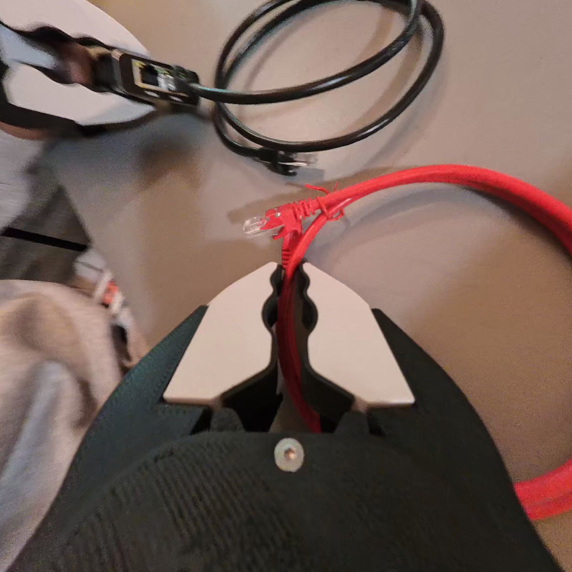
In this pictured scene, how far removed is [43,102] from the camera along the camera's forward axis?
0.182 m

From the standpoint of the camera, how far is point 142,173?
225 mm

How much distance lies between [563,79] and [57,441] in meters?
0.405

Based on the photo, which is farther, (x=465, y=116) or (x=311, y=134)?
(x=311, y=134)

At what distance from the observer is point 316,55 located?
0.173 metres

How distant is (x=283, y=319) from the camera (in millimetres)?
138

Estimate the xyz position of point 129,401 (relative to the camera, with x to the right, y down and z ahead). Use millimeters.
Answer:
(-39, 29, 65)

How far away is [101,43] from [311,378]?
0.249 meters

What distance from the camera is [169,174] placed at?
0.697 ft

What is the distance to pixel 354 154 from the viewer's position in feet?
0.506

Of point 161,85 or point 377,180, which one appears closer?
point 377,180

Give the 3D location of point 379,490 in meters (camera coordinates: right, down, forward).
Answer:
(0.017, 0.037, 0.046)

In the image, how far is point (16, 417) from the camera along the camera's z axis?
0.206 metres

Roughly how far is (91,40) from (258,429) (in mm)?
272

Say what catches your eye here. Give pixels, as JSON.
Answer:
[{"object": "red cord", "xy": [478, 180]}]

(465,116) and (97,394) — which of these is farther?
(97,394)

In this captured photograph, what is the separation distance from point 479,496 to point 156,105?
315 millimetres

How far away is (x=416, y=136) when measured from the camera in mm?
141
